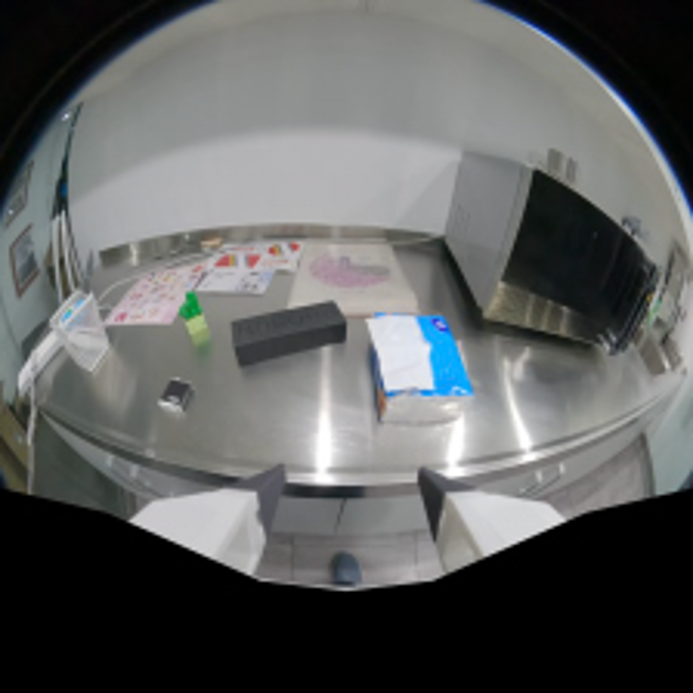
distance camera the steel counter @ 310,419
[a] 99 mm [b] 57 mm [c] 299 mm [d] 173 mm
Answer:
[c]
How far back from the lens is pixel 218,168?
[a] 517 mm [b] 867 mm [c] 308 mm [d] 184 mm
Answer:
[a]
What depth would a depth sensor at the camera report for the steel microwave-like oven @ 549,255?
[a] 1730 mm [b] 3532 mm [c] 847 mm [d] 415 mm
Answer:
[d]
Given the small green bottle @ 193,317 and the GoPro battery @ 174,394, return the one farther from the camera.
[a] the GoPro battery [b] the small green bottle
Answer:
[b]
Distance of pixel 332,264 from camera < 420 mm?
[a] No [b] Yes
Answer:
[a]
Depth to the long black box @ 289,332, please.
[a] 348 mm [b] 185 mm
Answer:
[a]
